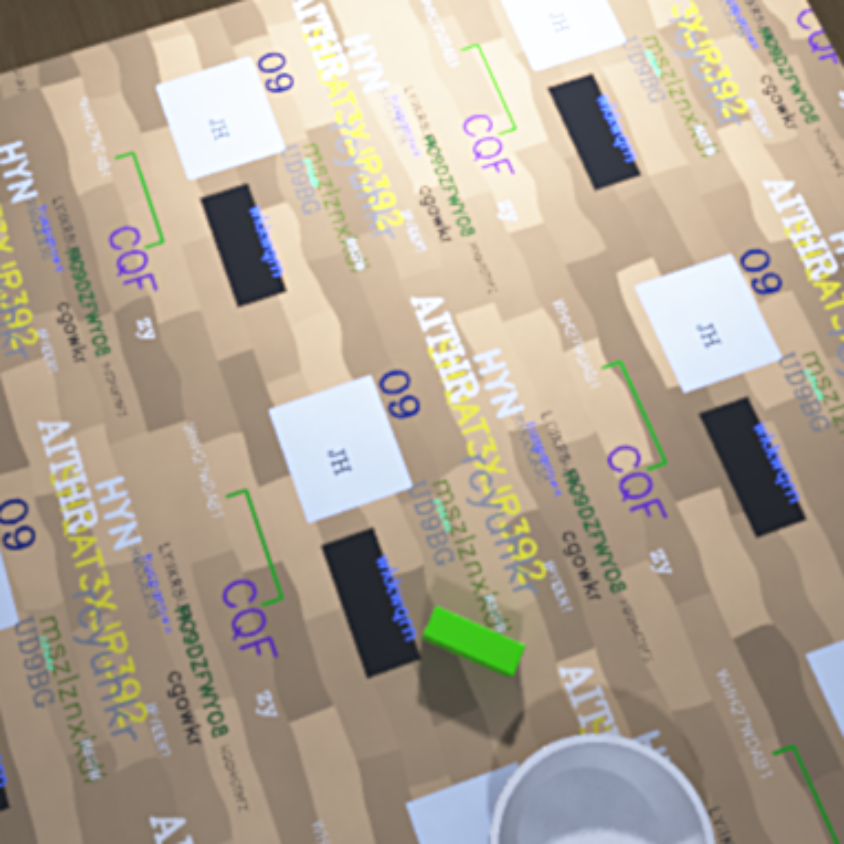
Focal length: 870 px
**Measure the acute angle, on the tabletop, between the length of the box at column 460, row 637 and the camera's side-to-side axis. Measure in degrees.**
Approximately 23 deg.

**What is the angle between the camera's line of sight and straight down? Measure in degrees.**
Approximately 19 deg.

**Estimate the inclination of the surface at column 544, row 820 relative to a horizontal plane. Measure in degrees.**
Approximately 0 deg.

